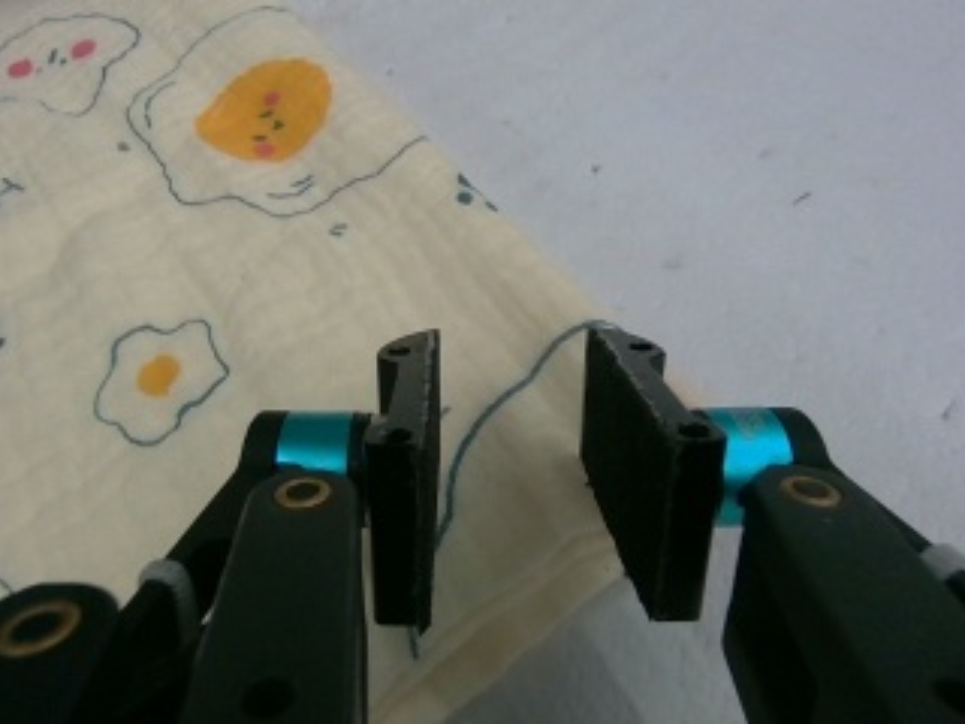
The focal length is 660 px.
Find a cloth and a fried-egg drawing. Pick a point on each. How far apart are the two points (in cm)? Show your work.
Cloth: pixel (143, 218), depth ≈ 16.7 cm
Fried-egg drawing: pixel (260, 128), depth ≈ 17.4 cm
Offset across the image ≈ 3.8 cm
Depth offset = 17.4 − 16.7 = 0.7 cm
Distance = √(offset across the image² + depth offset²) = √(3.8² + 0.7²) = 3.9 cm
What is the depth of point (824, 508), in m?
0.06
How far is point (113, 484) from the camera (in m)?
0.13
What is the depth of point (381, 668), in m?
0.10
